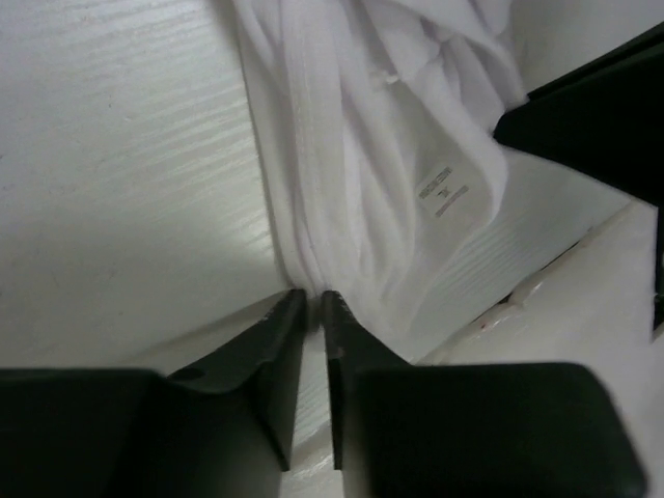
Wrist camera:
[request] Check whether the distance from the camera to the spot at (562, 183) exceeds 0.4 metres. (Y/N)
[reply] N
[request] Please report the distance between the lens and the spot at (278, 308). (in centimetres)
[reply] 12.4 centimetres
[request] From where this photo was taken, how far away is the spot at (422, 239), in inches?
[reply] 6.8 inches
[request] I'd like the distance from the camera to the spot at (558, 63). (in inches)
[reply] 7.9 inches
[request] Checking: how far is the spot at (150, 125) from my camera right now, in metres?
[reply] 0.117 metres
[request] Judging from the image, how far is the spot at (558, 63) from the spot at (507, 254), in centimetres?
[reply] 9.9 centimetres
